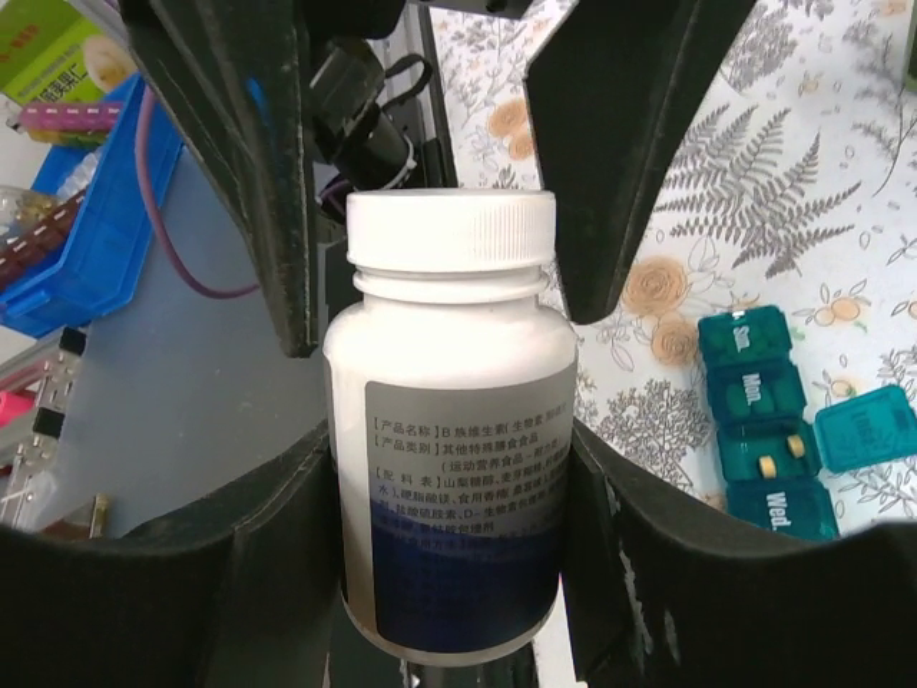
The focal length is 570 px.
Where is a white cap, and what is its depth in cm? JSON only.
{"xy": [419, 230], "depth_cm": 9.0}
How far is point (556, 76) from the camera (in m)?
0.140
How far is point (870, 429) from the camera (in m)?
0.221
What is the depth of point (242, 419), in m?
0.469
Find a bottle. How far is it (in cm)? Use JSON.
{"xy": [450, 371], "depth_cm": 9.2}
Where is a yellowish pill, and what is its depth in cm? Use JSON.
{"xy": [765, 465], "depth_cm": 24.6}
